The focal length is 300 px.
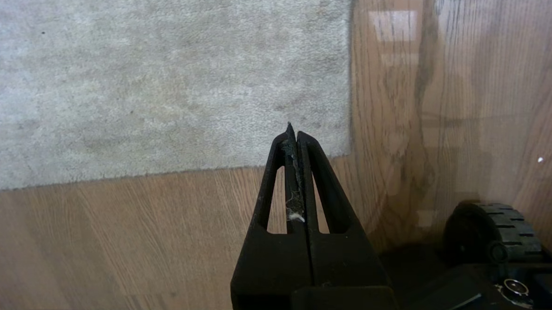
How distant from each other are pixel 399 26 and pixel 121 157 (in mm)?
474

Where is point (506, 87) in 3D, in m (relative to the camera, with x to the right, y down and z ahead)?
(0.345, -0.101, 0.459)

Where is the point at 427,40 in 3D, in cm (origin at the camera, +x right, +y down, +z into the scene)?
(21.4, -16.3, 43.4)

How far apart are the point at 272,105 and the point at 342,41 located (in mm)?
131

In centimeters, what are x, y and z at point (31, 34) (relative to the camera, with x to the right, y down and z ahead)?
(-35.0, -17.3, 42.2)

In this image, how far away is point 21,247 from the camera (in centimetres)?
59.3

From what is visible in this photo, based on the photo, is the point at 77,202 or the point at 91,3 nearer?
the point at 91,3

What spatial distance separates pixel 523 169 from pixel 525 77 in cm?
15.9

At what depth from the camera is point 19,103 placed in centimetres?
46.5

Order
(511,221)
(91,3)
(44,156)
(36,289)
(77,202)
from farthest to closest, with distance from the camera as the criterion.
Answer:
(36,289) → (77,202) → (44,156) → (511,221) → (91,3)

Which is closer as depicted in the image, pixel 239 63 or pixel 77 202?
pixel 239 63

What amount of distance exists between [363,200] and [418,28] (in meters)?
0.285

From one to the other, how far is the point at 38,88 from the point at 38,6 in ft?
0.389

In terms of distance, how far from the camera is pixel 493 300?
32.8 cm

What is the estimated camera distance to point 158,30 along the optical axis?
1.371 feet

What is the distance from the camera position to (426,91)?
46.3 centimetres

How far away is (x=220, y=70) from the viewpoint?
438 millimetres

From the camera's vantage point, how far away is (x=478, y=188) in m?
0.528

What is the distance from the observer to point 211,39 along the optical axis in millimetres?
422

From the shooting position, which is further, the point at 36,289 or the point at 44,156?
the point at 36,289

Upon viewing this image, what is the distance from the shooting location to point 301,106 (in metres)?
0.447

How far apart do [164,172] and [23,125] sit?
23.6 centimetres

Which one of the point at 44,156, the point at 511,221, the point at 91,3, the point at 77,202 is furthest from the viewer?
the point at 77,202
